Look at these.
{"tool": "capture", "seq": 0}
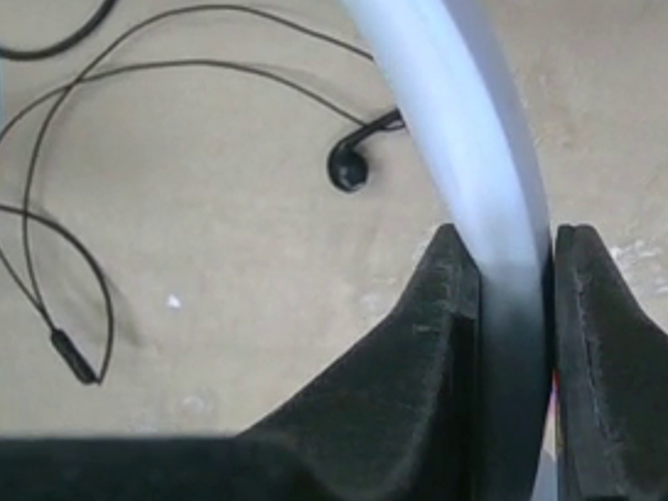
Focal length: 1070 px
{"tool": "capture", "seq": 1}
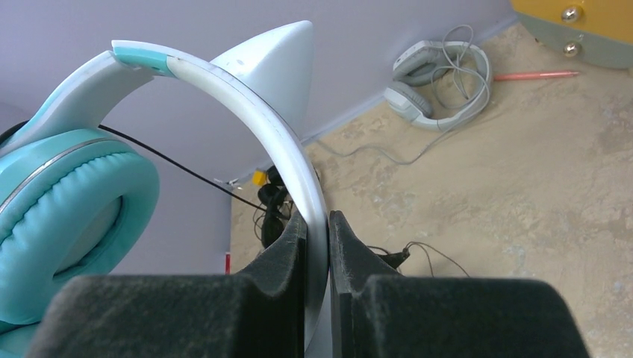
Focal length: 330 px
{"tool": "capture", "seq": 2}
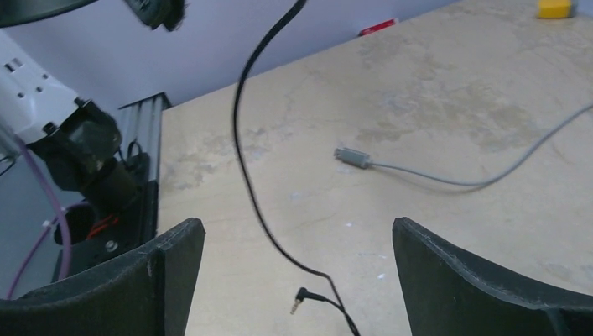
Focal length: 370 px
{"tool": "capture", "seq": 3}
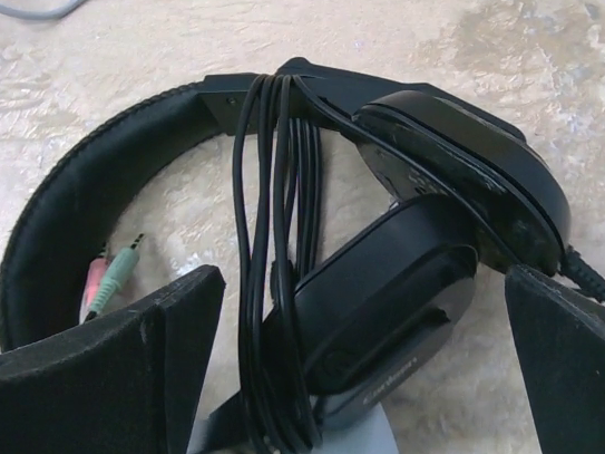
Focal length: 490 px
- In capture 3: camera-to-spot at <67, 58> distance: 11 inches
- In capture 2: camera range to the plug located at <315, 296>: 13 inches
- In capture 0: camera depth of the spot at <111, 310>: 18 inches
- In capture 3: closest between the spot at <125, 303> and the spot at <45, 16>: the spot at <125, 303>
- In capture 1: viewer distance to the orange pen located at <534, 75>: 22 inches
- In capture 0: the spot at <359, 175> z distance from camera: 16 inches
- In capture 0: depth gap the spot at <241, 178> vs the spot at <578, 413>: 14 inches
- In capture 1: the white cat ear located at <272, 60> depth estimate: 5 inches
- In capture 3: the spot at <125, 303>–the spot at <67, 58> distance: 5 inches
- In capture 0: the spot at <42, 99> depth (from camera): 17 inches
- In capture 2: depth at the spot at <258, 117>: 23 inches
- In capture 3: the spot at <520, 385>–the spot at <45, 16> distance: 12 inches
